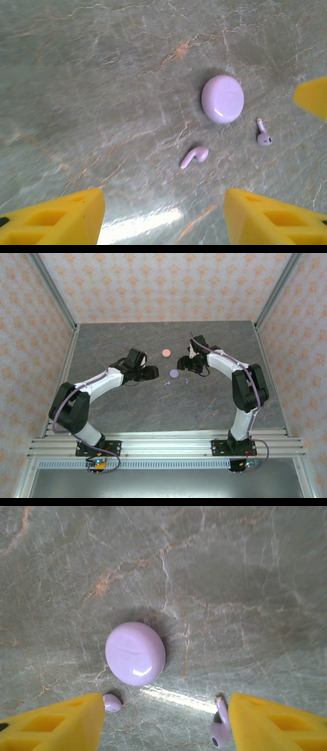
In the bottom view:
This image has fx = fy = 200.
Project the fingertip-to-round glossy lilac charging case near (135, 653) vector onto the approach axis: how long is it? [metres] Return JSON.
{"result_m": 0.05}
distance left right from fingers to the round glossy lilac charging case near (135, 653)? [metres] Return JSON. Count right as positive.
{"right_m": -0.02}
